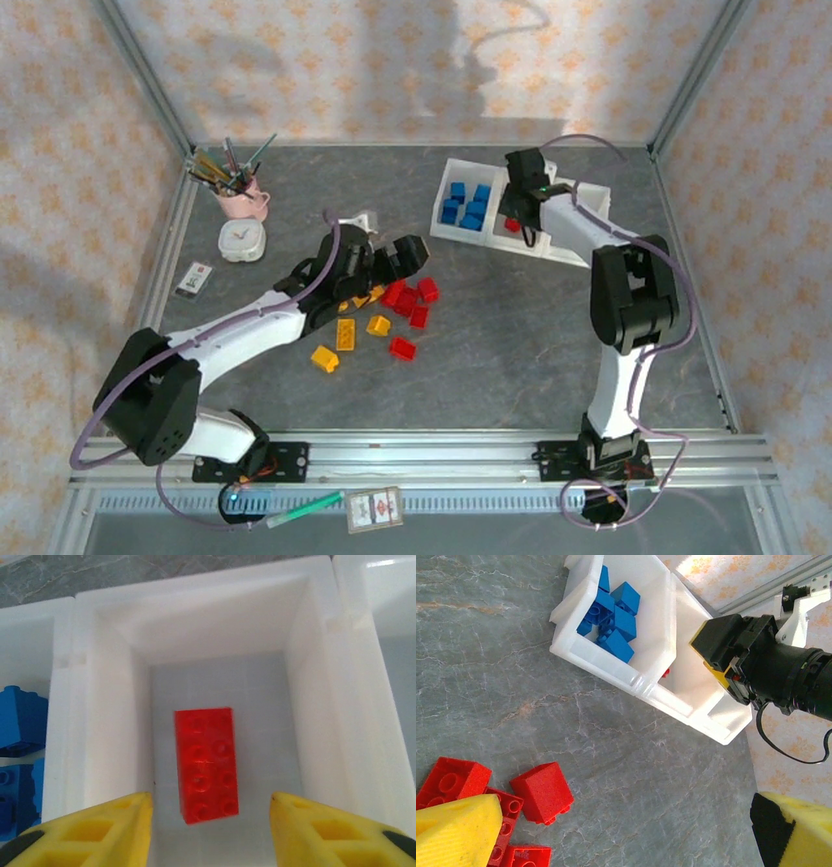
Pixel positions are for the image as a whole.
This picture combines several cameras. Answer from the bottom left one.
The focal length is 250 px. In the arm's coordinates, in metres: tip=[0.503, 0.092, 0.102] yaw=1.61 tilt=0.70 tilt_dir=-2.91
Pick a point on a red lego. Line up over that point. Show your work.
Red lego: pixel (204, 762)
Going straight down, the gripper lands at: (223, 794)
Error right in the image ≈ -0.008 m
Error up in the image ≈ 0.015 m
Image right, in the arm's axes = (cos(yaw), sin(yaw)) = (cos(1.61), sin(1.61)) = (-0.039, 0.999)
Image up, in the arm's axes = (-sin(yaw), cos(yaw)) = (-0.999, -0.039)
Move = error right × image right + error up × image up = -0.008 × (-0.039, 0.999) + 0.015 × (-0.999, -0.039) = (-0.015, -0.009) m
Target = tip + move = (0.503, 0.092) + (-0.015, -0.009) = (0.488, 0.083) m
Distance to move = √((-0.015)² + (-0.009)²) = 0.017 m
Lined up already (within 0.02 m)? 0.017 < 0.02, so yes
